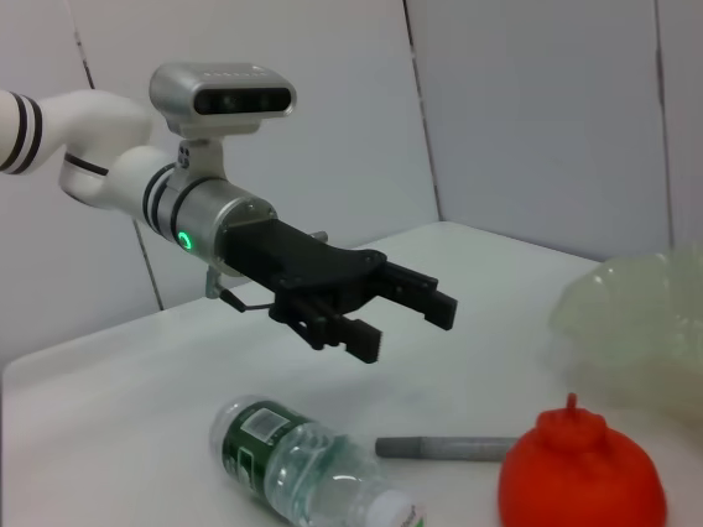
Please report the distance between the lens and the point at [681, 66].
Around 63.0 centimeters.
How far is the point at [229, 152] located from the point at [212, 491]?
Around 51.4 centimeters.
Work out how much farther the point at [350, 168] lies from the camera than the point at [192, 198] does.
Around 49.5 centimeters.
